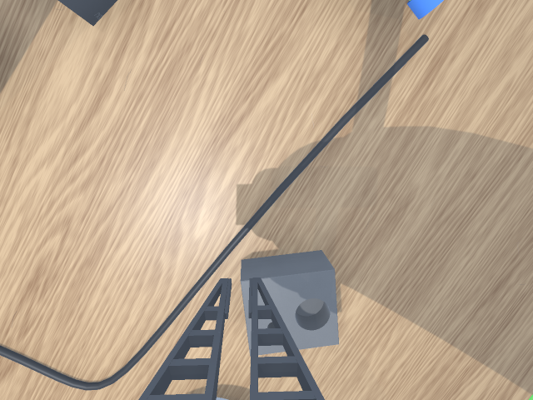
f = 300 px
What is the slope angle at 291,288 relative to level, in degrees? 0
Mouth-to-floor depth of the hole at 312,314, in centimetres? 1.9
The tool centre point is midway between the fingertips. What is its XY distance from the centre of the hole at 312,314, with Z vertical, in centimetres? 7.8
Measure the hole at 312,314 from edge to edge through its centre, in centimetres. 2.7
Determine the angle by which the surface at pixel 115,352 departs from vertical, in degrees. 90
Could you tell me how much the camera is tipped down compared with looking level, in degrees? 78
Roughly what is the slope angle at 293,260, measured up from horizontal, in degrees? 90
